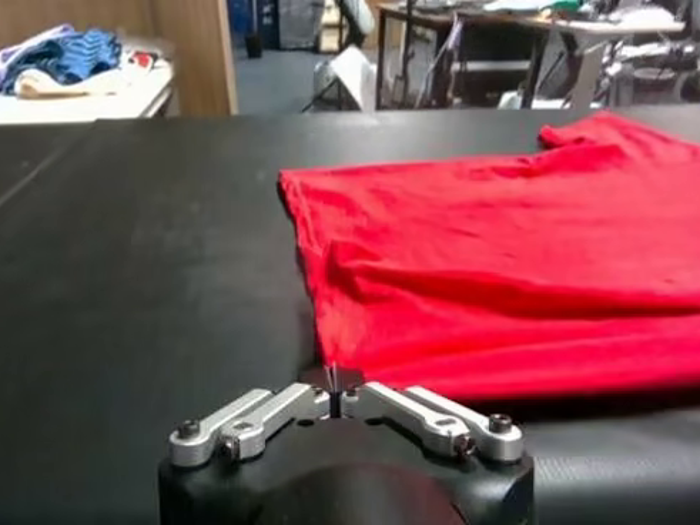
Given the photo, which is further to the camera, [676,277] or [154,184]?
[154,184]

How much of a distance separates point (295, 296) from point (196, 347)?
2.90 inches

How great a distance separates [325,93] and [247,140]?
3457 mm

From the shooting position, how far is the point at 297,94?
4.135 meters

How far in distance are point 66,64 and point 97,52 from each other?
0.061m

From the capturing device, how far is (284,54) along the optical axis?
224.90 inches

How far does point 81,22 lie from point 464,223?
4.365ft

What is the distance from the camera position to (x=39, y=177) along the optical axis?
456 mm

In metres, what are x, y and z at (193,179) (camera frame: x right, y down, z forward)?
(-0.160, -0.085, 0.465)

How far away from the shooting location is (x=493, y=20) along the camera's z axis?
1.955 meters

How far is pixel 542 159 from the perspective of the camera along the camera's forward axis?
489mm

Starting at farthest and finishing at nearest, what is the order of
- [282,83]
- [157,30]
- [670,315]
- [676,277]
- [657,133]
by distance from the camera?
1. [282,83]
2. [157,30]
3. [657,133]
4. [676,277]
5. [670,315]

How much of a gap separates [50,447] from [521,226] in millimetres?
351

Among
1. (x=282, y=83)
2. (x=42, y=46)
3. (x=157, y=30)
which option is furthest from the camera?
(x=282, y=83)

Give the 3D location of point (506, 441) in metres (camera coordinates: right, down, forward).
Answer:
(0.052, 0.059, 0.160)

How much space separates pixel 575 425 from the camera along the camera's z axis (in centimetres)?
22.7

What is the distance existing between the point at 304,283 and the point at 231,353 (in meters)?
0.079

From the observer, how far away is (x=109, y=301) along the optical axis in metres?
0.291

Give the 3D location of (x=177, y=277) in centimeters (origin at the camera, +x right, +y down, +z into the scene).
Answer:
(-12.0, 1.0, 31.6)

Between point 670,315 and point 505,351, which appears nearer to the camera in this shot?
point 505,351

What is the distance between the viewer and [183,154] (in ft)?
1.716

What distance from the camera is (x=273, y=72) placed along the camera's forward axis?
16.182 ft
